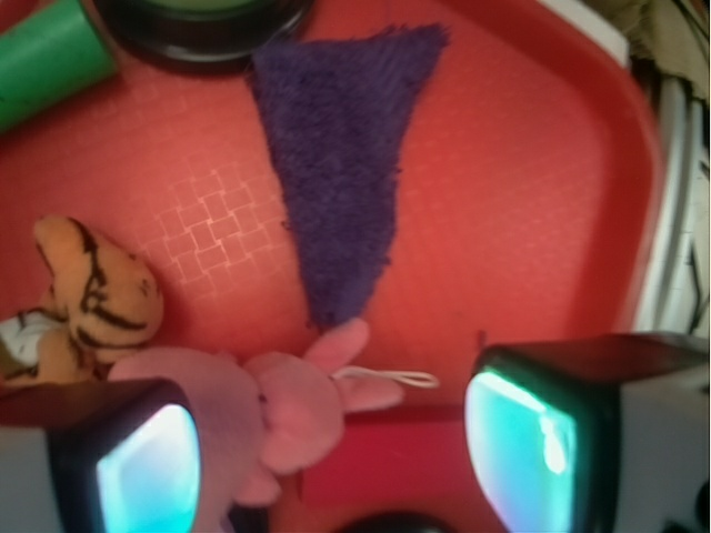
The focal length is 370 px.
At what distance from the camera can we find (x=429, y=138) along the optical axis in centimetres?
15.2

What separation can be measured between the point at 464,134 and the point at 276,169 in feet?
0.274

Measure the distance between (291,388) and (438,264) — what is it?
0.264ft

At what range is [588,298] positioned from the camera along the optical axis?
16.5 cm

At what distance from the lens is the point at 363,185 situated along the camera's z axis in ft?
0.412

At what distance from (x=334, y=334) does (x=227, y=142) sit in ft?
0.264

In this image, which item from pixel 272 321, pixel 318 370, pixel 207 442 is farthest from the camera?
pixel 272 321

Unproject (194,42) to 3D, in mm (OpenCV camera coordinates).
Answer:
(-49, -79, 122)

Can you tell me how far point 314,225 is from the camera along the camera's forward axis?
0.409 ft

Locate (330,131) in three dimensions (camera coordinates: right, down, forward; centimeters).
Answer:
(-0.2, -4.9, 12.6)

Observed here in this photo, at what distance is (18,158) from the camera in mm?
119

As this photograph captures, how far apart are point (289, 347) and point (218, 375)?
4.5 centimetres

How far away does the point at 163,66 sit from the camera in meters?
0.128

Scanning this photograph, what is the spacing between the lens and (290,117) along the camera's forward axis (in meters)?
0.125

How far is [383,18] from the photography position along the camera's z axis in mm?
149

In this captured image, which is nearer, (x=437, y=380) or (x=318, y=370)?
(x=318, y=370)

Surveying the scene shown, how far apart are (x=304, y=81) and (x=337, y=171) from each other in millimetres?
34

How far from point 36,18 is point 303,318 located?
0.132m

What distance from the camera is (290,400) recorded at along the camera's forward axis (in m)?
0.101

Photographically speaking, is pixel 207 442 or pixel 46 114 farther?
pixel 46 114

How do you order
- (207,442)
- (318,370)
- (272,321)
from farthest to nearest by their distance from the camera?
(272,321) → (318,370) → (207,442)

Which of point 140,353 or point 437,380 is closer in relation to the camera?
point 140,353

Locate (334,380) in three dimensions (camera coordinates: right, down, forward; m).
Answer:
(-0.001, 0.036, 0.120)
